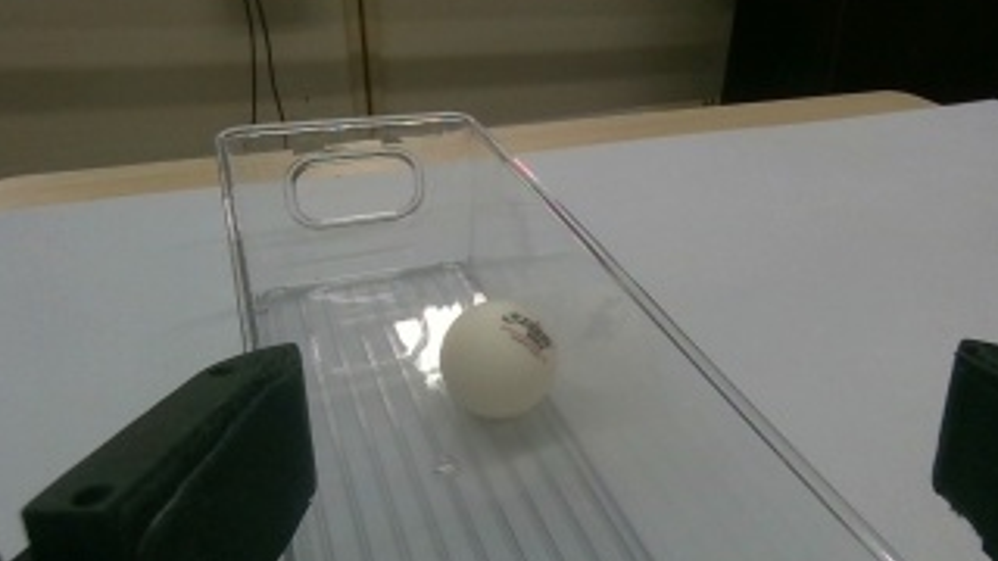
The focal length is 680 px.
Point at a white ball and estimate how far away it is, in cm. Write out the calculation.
Pixel: (497, 350)
Edges: (497, 303), (497, 416)
Span in the image = 416 - 303 = 113 px
Real span ≈ 3.7 cm
Distance = focal length · real span / span in the image = 680 · 3.7 / 113 = 22.3 cm
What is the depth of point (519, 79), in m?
1.614
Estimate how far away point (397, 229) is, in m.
0.310
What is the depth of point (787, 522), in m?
0.147
